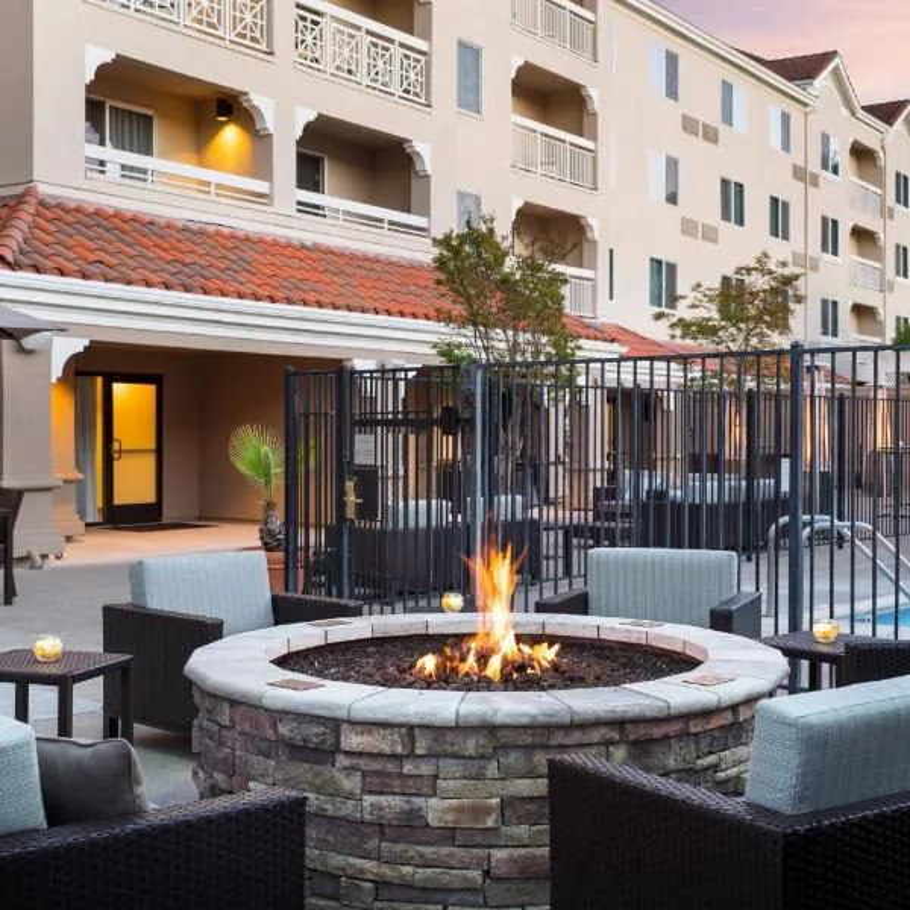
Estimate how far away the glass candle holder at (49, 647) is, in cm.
646.5
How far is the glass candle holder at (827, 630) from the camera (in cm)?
670.7
